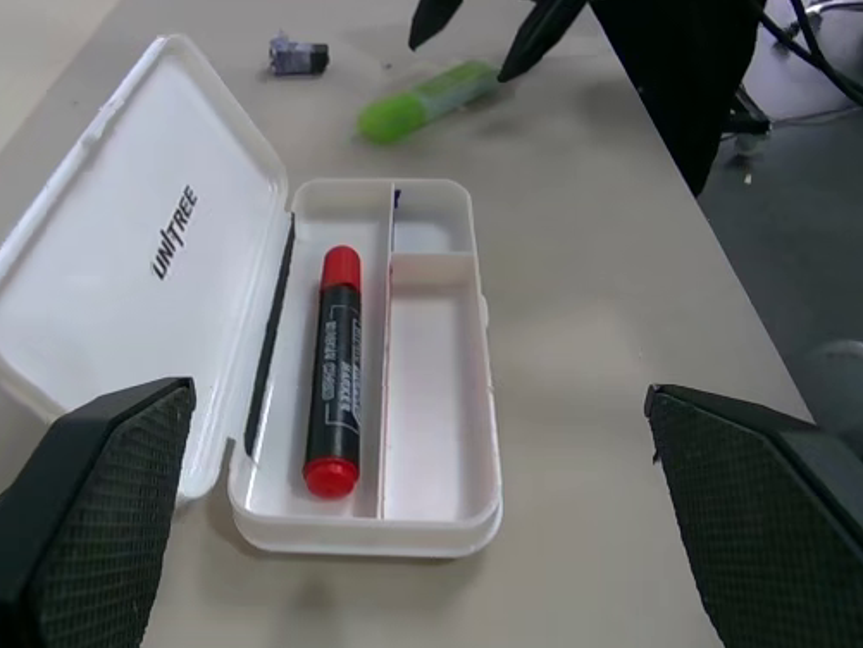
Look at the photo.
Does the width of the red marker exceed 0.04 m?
Nope
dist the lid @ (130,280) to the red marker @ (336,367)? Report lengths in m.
0.075 m
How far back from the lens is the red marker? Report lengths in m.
0.236 m
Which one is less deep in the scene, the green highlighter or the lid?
The lid
